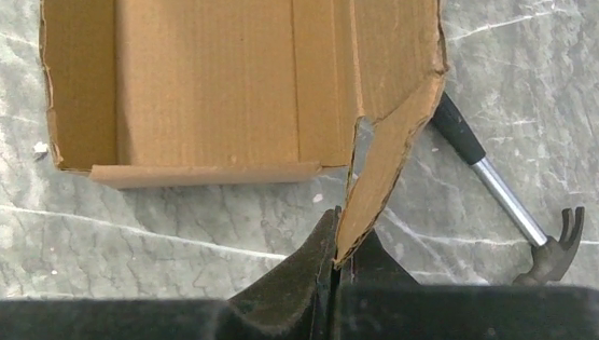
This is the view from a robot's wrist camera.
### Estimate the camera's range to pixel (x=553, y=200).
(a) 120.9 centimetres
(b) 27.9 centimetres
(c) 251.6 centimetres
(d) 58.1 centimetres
(b)

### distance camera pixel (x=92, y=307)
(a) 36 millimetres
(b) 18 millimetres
(a)

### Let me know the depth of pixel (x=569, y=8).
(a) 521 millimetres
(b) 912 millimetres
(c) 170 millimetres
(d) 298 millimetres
(d)

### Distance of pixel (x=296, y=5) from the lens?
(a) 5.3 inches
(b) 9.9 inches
(b)

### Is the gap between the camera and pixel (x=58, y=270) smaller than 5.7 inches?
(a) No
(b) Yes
(a)

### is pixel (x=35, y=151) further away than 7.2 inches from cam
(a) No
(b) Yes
(b)

